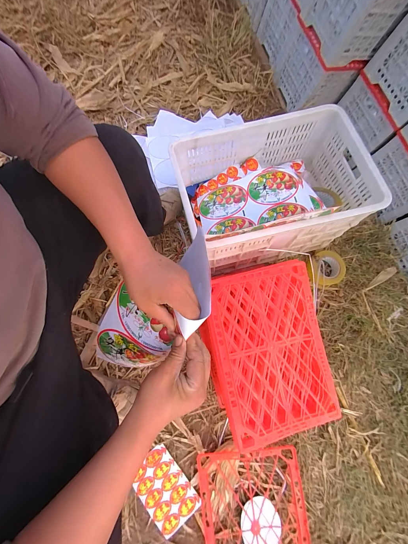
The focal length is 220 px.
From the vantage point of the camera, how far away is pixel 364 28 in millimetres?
717

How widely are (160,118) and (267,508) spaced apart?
137.2 centimetres

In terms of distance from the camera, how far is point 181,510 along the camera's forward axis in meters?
0.639

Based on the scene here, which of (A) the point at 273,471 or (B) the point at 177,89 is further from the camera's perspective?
(B) the point at 177,89

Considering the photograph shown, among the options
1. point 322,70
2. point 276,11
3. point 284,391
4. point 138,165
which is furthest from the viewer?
point 276,11

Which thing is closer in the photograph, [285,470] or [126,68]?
[285,470]

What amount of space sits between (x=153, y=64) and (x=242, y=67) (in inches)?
15.21

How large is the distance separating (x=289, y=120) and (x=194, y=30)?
754 millimetres

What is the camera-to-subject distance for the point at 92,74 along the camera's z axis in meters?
0.958

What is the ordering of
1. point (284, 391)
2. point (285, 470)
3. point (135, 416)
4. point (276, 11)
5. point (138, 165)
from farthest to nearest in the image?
point (276, 11) → point (285, 470) → point (284, 391) → point (138, 165) → point (135, 416)

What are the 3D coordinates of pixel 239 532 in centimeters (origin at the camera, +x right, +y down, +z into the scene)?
(10.1, 73.1, 63.9)

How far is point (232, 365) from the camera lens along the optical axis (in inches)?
22.81

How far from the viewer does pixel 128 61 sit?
37.07 inches

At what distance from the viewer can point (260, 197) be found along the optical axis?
0.704 m

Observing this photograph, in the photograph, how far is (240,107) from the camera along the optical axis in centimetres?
95.9

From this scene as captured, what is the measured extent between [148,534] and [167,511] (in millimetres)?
67

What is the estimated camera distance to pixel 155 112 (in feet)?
2.981

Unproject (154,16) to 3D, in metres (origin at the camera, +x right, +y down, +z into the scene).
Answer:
(-0.219, -1.138, 0.970)

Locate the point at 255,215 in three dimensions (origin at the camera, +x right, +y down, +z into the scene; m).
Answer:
(0.163, -0.179, 0.697)

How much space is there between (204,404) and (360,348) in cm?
54.7

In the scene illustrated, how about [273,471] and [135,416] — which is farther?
[273,471]

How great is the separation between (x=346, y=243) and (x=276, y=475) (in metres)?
0.804

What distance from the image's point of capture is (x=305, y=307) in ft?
1.998
